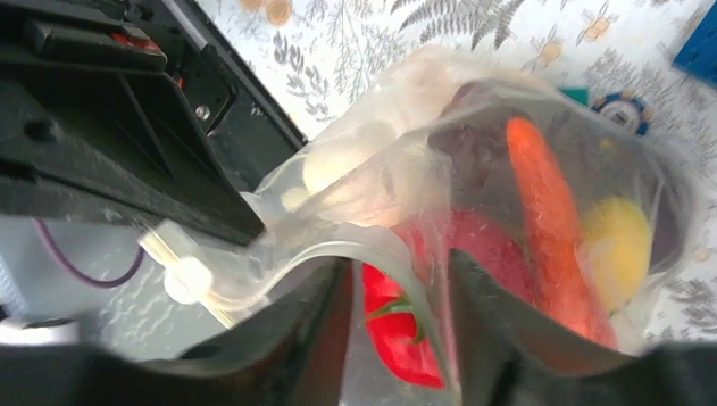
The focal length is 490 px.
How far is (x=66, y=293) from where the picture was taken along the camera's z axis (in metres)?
0.66

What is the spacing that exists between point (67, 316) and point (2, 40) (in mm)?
589

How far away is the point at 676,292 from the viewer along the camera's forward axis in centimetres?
31.0

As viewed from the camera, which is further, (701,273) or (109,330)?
(109,330)

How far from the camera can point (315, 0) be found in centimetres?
44.8

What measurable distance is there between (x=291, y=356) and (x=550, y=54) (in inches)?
13.12

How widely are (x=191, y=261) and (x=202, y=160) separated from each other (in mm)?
46

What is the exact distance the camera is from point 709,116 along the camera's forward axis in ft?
0.97

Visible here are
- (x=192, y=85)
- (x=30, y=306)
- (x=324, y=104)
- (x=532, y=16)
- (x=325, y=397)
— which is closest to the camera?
(x=325, y=397)

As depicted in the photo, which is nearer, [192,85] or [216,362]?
[216,362]

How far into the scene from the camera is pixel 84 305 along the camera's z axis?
64.1cm

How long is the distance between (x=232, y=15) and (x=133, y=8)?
0.12 m

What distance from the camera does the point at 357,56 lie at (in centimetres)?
42.8

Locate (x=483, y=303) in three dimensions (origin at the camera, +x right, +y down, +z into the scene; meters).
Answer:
(0.026, 0.020, 0.099)

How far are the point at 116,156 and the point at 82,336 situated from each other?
22.50 inches

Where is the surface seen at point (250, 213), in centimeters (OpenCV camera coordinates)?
(-4.3, 0.4, 20.2)

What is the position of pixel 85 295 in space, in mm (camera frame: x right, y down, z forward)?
(-337, 114, 640)

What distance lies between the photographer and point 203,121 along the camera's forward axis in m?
0.51

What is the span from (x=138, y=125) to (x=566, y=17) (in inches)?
11.56

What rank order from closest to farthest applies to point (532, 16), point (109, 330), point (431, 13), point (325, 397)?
point (325, 397) → point (532, 16) → point (431, 13) → point (109, 330)

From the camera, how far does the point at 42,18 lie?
0.560 ft

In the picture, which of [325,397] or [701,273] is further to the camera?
[701,273]

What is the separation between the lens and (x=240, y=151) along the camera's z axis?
0.50m
